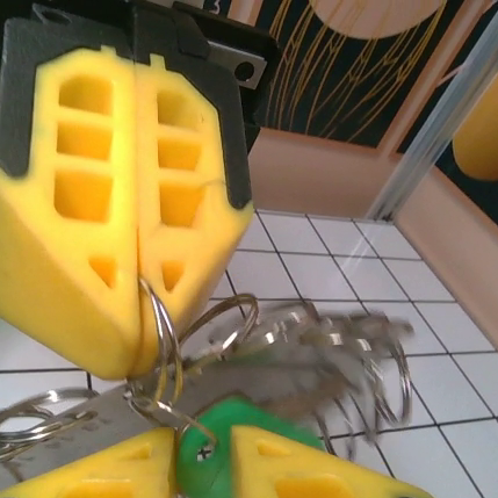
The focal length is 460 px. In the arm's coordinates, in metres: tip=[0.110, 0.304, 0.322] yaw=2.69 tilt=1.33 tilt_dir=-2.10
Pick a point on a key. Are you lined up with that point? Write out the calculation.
Key: at (213, 463)
Where the gripper would land if lowered straight down: (204, 452)
Gap right in the picture ~ 0.000 m
Gap up in the picture ~ -0.003 m
Picture right, in the arm's axes = (cos(yaw), sin(yaw)) = (cos(2.69), sin(2.69)) = (-0.900, 0.436)
Picture up, in the arm's axes = (-sin(yaw), cos(yaw)) = (-0.436, -0.900)
Move = gap right * picture right + gap up * picture up = 0.000 * (-0.900, 0.436) + (-0.003) * (-0.436, -0.900) = (0.001, 0.003) m
Target = tip + move = (0.110, 0.304) + (0.001, 0.003) = (0.111, 0.307) m
Length of the move = sqrt(0.001**2 + 0.003**2) = 0.003 m
Lined up (within 0.02 m)? 0.003 < 0.02, so yes
